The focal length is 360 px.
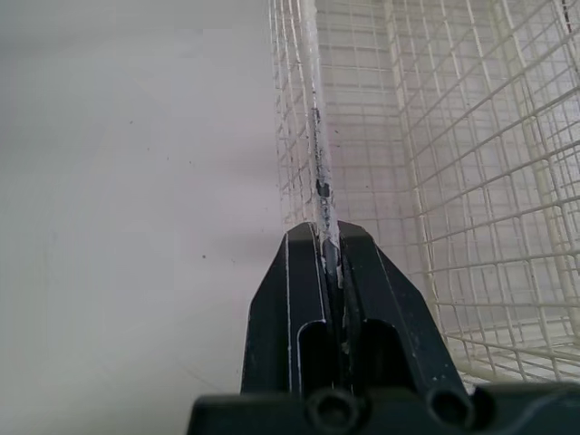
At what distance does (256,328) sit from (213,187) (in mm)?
130

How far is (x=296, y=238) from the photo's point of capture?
79 millimetres

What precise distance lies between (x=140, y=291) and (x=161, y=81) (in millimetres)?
111

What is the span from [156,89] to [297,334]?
173 millimetres

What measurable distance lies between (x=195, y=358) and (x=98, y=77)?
151 millimetres

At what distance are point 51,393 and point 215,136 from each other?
0.14 m

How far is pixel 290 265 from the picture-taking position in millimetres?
72

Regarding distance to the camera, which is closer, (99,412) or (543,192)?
(99,412)

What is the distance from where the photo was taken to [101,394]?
0.15 metres

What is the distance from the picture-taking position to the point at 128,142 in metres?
0.18

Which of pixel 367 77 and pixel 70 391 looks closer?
pixel 70 391

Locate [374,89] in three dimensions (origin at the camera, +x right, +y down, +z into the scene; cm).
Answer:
(5.1, -7.8, 21.5)

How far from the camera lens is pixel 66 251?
164 mm

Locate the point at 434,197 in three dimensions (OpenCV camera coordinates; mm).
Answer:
(83, -12, 205)

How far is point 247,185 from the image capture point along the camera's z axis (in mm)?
186

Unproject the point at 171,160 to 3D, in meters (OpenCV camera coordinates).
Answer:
(-0.061, -0.029, 0.182)

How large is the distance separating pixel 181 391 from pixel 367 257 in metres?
0.13

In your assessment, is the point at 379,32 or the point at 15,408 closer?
the point at 15,408

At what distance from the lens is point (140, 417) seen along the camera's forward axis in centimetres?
15.4

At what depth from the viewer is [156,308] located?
0.17 meters

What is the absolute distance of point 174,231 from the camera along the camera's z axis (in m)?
0.17
